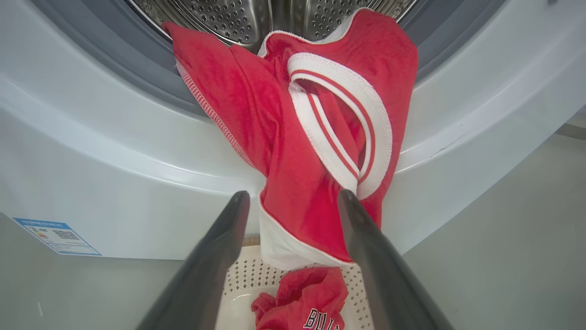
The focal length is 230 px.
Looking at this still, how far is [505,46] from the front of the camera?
16.2cm

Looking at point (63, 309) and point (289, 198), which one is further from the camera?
point (63, 309)

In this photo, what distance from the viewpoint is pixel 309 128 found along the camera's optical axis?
0.594ft

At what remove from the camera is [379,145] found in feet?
0.616

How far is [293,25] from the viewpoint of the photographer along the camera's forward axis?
42.3 cm

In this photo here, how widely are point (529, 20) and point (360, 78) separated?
12.7cm

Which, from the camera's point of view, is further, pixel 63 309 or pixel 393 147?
pixel 63 309

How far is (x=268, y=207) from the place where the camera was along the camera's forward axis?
8.25 inches

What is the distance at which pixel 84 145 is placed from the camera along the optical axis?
196mm

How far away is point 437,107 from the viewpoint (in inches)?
7.80

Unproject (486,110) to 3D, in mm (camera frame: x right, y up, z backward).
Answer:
(172, 43, -192)

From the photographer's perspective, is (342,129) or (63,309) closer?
(342,129)

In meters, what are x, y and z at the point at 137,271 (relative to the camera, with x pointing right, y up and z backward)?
(-0.267, -0.194, -0.377)

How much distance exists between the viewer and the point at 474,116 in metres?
0.197

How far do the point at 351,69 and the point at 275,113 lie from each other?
0.221ft

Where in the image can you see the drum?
(219, 19)

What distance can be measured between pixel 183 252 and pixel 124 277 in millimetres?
124

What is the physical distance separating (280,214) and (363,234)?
0.134m
